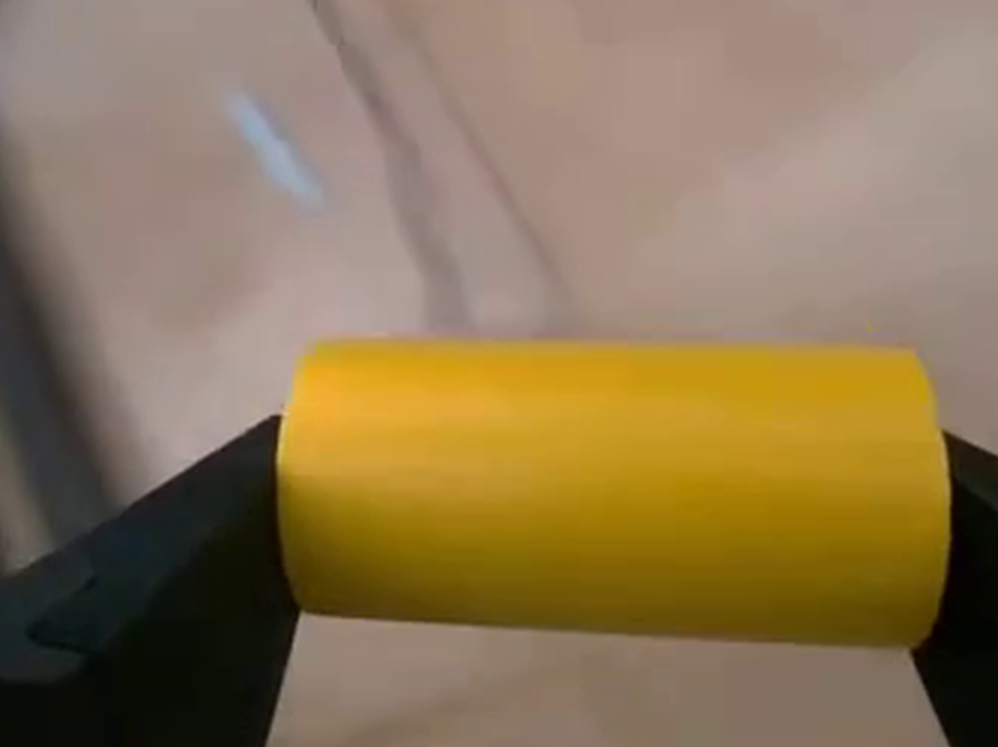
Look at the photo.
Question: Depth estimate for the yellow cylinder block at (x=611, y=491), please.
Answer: 8.5 cm

